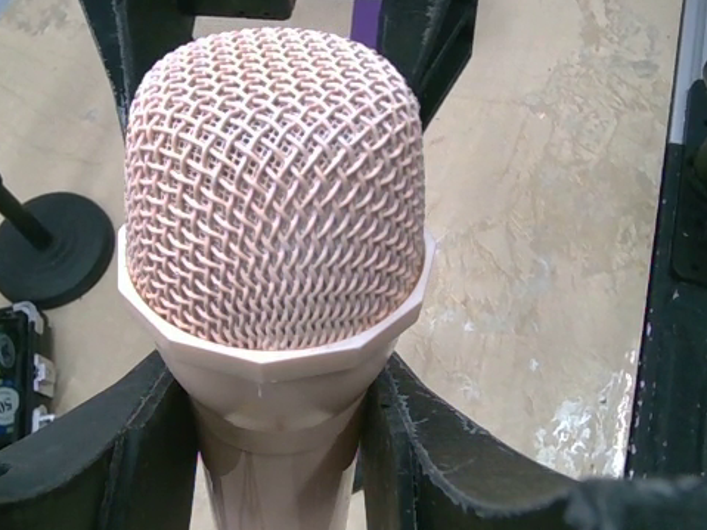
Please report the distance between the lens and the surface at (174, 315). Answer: Around 8.7 cm.
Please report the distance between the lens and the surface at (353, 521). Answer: Around 43.9 cm.
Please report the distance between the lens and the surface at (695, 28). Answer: Around 60.7 cm.
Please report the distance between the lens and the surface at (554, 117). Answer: Around 57.6 cm.
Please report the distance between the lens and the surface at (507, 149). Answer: Around 56.3 cm.
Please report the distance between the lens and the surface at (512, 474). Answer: Around 7.4 cm.
